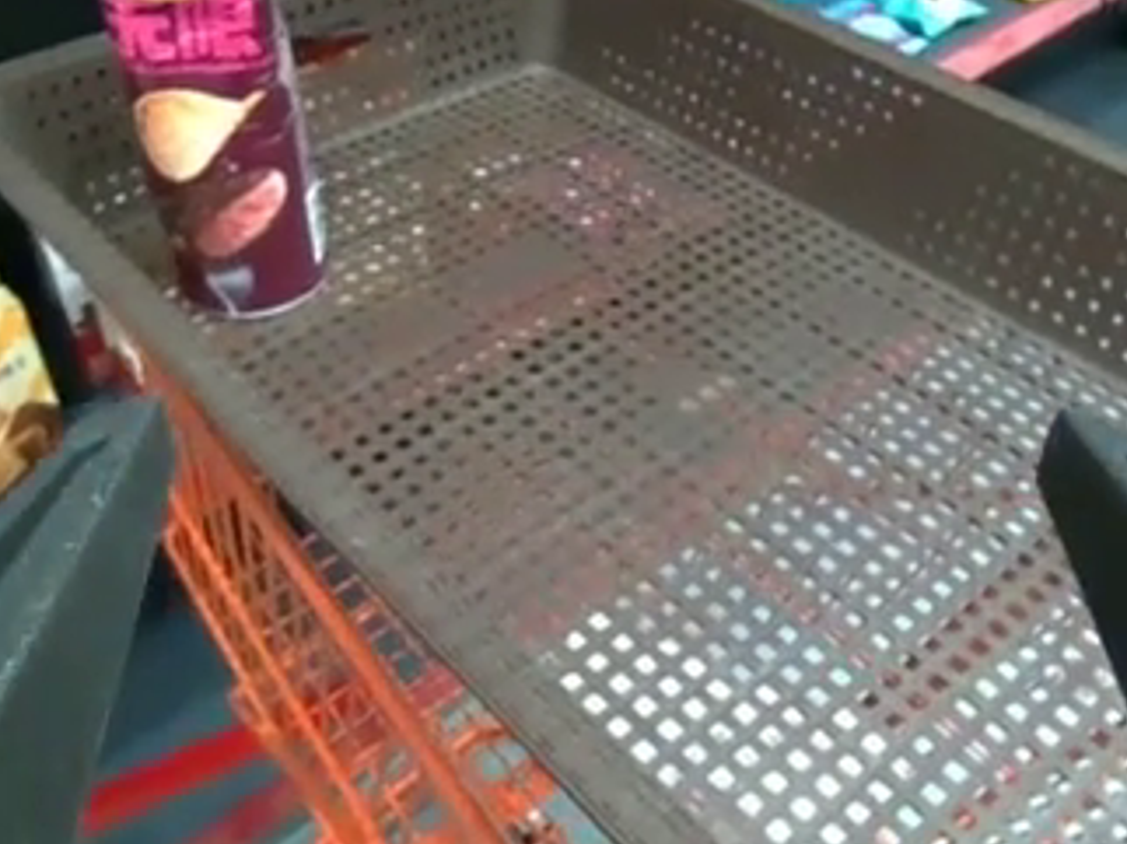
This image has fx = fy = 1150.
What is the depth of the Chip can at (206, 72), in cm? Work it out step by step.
True size: about 5.9 cm
Edges: (127, 85), (293, 59)
Size in the image = sqrt((293 - 127)^2 + (85 - 59)^2) = 168 px
Distance from the camera = focal length * true size / size in the image = 1150 * 5.9 / 168 = 40.4 cm
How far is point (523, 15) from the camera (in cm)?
61.1
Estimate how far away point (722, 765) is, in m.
0.350
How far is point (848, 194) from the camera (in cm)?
52.8
